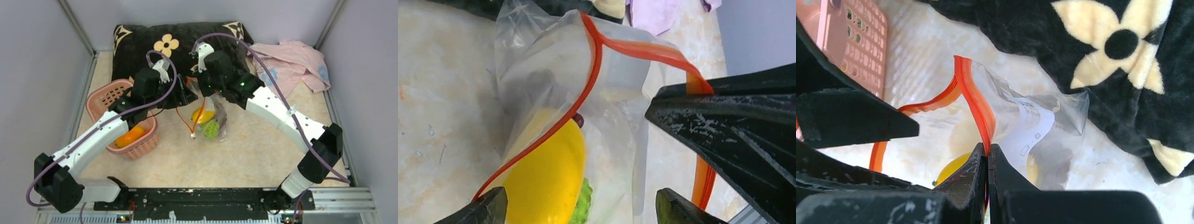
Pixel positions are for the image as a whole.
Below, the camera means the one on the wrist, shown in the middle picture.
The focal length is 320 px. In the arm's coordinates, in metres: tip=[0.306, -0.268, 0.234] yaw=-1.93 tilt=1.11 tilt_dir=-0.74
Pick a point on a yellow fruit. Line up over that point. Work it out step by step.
Yellow fruit: at (547, 176)
Going straight down, the gripper lands at: (457, 193)
Error right in the picture ≈ 0.034 m
Error up in the picture ≈ 0.014 m
Picture right, in the arm's axes = (cos(yaw), sin(yaw)) = (cos(-1.93), sin(-1.93)) = (-0.352, -0.936)
Picture up, in the arm's axes = (-sin(yaw), cos(yaw)) = (0.936, -0.352)
Move = error right × picture right + error up × picture up = 0.034 × (-0.352, -0.936) + 0.014 × (0.936, -0.352) = (0.001, -0.037) m
Goal = tip + move = (0.306, -0.268) + (0.001, -0.037) = (0.307, -0.305) m
Length of the move = √(0.001² + (-0.037)²) = 0.037 m
Lined up before the move (within 0.02 m)? 0.037 ≥ 0.02, so no
